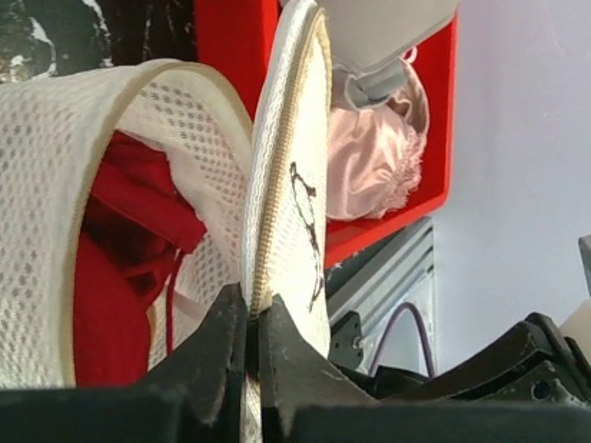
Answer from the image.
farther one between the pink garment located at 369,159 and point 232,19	the pink garment located at 369,159
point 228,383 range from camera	0.084 m
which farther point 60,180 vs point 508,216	point 508,216
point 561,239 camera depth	0.676 m
